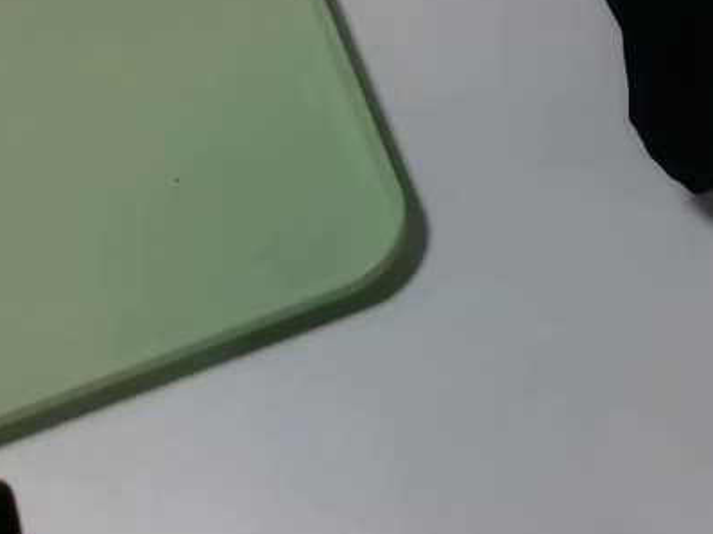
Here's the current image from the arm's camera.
How far into the scene is point (291, 264), counting from the camera in inches?
=> approximately 16.0 inches
how far away is point (640, 230) from the camera in this shot
Answer in inches.
=> approximately 15.3 inches
Give me the range from the camera to point (486, 300). Answer in inches.
=> approximately 15.3 inches
From the camera, how far is point (672, 332) in inches?
=> approximately 14.4 inches
